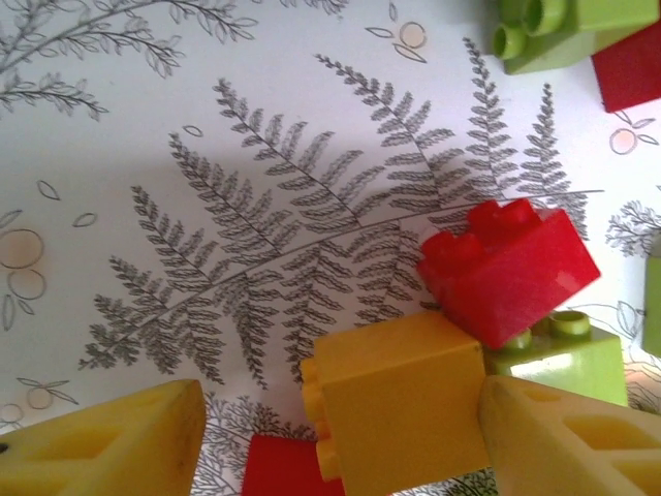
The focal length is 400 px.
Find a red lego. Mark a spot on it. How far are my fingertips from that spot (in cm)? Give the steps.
Where the fingertips would meet: at (341, 395), depth ~ 9.4 cm
Red lego: at (497, 278), depth ~ 9.2 cm
Forward = object depth - fingertip depth = 9.2 - 9.4 = -0.2 cm
Right of the fingertips ~ 3.6 cm
Down from the fingertips ~ -2.8 cm
Straight-line distance = sqrt(forward**2 + right**2 + down**2) = sqrt((-0.2)**2 + 3.6**2 + (-2.8)**2) = 4.6 cm
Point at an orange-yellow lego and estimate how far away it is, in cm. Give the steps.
Location: (390, 388)
Edges: (316, 424), (480, 385)
Apparent span = sqrt((480 - 316)**2 + (424 - 385)**2) = 169 px
Physical span ~ 4.1 cm
Depth = focal length * physical span / apparent span = 400 * 4.1 / 169 = 9.7 cm
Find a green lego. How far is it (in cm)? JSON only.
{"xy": [542, 35], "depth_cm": 9.8}
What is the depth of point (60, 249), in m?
0.111
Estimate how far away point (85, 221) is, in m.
0.111
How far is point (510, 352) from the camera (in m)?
0.097
